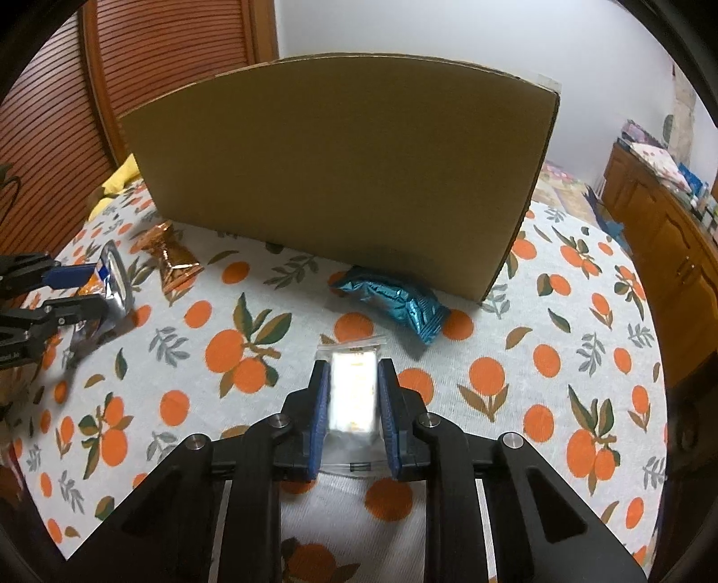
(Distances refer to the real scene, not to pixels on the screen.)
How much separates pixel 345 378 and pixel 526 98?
0.131 m

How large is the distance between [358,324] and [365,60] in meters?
0.127

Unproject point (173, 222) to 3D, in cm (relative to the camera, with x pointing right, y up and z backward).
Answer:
(-17.6, 7.4, -22.6)

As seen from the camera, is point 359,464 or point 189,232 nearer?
point 359,464

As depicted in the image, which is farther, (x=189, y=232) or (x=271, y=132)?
(x=189, y=232)

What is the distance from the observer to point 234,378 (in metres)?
0.128

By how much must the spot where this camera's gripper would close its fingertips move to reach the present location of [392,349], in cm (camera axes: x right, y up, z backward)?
(2.0, 1.0, -0.8)

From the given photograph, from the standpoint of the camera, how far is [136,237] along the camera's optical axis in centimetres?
21.7

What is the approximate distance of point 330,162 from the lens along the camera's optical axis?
12.0 centimetres

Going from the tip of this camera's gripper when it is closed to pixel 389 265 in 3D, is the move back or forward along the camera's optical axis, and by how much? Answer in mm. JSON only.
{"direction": "forward", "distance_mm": 32}

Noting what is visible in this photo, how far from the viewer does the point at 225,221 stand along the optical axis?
7.59 inches

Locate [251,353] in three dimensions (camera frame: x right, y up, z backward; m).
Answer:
(-0.053, -0.030, -0.138)

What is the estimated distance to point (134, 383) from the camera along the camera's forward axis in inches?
4.83

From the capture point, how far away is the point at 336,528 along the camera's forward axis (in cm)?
8.4

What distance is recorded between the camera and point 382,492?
0.094 meters

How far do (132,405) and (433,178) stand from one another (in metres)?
0.198

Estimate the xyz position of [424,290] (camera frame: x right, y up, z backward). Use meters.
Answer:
(0.039, 0.003, -0.145)

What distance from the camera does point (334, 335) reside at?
0.144 meters

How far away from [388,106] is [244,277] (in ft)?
0.441

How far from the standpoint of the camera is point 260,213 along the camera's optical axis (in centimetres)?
17.0

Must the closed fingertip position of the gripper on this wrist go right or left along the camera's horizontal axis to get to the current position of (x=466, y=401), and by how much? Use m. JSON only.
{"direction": "right", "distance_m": 0.054}

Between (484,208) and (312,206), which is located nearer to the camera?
(484,208)

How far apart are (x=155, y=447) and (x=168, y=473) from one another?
0.272ft

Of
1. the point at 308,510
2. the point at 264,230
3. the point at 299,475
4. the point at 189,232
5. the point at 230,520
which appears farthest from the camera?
the point at 189,232

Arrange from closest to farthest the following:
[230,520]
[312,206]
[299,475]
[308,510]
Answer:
[230,520], [299,475], [308,510], [312,206]

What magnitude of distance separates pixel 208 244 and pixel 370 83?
0.566 feet

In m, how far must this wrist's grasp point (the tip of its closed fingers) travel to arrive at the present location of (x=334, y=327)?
0.029
